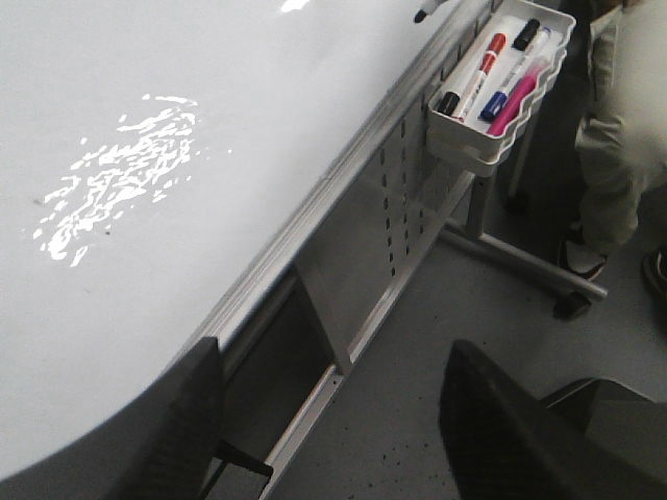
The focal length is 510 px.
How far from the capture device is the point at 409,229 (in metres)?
0.68

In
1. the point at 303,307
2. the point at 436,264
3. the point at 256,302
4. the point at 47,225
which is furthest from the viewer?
the point at 436,264

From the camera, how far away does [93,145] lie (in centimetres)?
25.4

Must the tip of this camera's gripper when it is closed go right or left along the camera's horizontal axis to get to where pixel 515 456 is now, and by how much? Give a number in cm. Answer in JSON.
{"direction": "right", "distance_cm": 2.7}

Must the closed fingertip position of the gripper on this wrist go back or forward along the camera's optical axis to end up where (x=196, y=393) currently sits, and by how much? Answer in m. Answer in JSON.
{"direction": "back", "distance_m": 0.026}

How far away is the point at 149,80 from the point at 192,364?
21.2cm

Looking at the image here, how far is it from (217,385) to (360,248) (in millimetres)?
450

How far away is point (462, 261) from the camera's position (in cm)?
121.0

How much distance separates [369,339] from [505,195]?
2.349 feet

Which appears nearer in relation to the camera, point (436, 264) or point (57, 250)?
point (57, 250)

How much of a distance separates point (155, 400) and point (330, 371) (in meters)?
0.60

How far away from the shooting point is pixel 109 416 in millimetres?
258

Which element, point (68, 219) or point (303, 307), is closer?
point (68, 219)

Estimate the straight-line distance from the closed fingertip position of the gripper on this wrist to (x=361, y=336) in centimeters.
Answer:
59.7

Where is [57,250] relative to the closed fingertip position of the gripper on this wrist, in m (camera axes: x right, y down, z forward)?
(-0.131, -0.023, 0.130)

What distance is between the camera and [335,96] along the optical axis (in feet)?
1.09

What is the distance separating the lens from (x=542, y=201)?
1.25 m

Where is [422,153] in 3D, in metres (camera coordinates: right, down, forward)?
(0.101, -0.087, 0.589)

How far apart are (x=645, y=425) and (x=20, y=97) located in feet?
2.51

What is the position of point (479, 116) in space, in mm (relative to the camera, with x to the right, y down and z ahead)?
(153, -119, 541)

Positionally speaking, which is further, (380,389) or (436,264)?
(436,264)

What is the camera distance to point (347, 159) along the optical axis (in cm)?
33.6

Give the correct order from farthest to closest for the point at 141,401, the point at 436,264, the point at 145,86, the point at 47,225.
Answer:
1. the point at 436,264
2. the point at 145,86
3. the point at 47,225
4. the point at 141,401

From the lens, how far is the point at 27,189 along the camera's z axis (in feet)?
0.79

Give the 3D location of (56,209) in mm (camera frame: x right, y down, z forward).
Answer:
(-132, -9, 246)

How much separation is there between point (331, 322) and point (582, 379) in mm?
700

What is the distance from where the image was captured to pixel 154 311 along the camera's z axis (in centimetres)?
27.0
